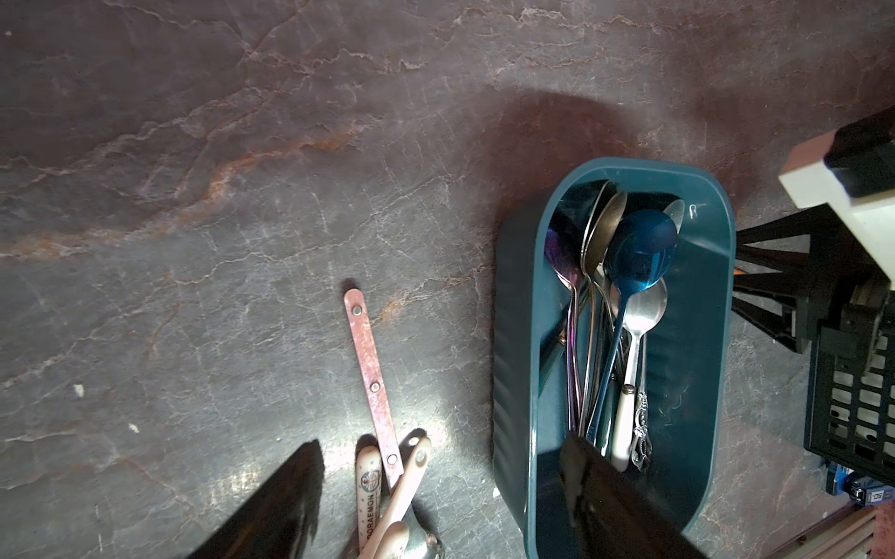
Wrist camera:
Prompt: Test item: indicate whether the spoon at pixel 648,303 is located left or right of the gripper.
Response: right

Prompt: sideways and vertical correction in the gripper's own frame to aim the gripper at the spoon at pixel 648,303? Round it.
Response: 15 centimeters to the right, then 3 centimeters down

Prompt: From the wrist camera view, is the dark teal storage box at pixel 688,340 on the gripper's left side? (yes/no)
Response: no

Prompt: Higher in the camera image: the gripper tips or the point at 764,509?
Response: the gripper tips

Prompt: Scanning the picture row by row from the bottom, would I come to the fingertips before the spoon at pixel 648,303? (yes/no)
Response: yes

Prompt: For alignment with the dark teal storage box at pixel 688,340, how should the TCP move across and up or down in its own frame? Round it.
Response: 19 centimeters to the right, then 6 centimeters down

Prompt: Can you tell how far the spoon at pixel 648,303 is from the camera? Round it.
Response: approx. 23 centimeters

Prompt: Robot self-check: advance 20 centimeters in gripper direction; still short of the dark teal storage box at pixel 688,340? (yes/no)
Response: no

